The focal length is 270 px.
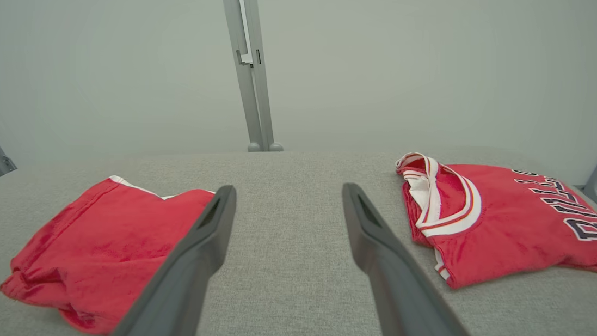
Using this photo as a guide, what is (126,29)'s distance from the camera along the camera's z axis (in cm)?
65.9

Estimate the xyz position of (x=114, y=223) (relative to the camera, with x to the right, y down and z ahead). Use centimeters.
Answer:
(-19.2, 5.8, 26.3)

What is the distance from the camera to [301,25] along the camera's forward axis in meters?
0.628

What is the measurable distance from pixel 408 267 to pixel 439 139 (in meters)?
0.778

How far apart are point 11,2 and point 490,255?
1153 mm

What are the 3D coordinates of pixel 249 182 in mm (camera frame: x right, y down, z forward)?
(-75, 23, 402)

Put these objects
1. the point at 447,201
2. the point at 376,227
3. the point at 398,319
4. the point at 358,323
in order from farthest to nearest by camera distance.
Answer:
the point at 447,201, the point at 358,323, the point at 376,227, the point at 398,319

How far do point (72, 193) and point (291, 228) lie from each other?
373 mm

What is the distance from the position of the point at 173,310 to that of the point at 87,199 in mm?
316

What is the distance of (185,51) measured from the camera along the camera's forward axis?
68.3cm

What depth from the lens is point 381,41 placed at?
25.05 inches

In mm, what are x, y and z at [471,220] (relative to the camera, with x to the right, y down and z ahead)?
(178, 54, 287)

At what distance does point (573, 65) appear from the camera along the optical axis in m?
0.641

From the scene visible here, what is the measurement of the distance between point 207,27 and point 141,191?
50.5 centimetres

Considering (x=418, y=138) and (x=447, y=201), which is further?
(x=418, y=138)

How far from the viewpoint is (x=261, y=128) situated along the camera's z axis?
0.789 m

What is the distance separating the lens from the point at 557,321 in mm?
221

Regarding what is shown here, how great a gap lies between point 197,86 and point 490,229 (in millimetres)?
719

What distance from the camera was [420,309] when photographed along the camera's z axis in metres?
0.064

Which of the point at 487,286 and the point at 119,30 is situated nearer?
the point at 487,286

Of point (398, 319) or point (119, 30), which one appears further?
point (119, 30)

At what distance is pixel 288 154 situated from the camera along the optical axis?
48.1cm

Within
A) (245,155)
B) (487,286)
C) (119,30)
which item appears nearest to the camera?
(487,286)
